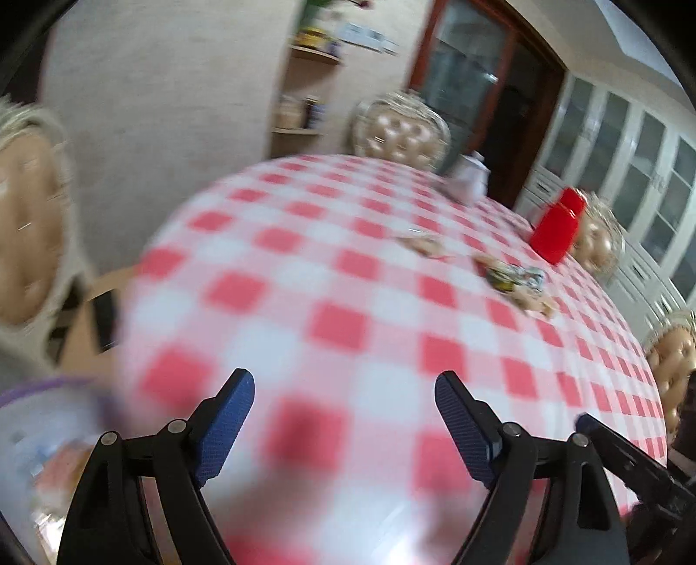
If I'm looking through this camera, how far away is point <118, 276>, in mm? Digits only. 502
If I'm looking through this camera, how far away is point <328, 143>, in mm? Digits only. 1211
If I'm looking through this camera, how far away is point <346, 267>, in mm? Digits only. 323
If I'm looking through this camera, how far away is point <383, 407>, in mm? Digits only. 198
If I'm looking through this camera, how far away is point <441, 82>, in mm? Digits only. 1201
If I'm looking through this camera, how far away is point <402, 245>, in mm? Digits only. 404
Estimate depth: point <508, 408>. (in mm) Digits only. 217
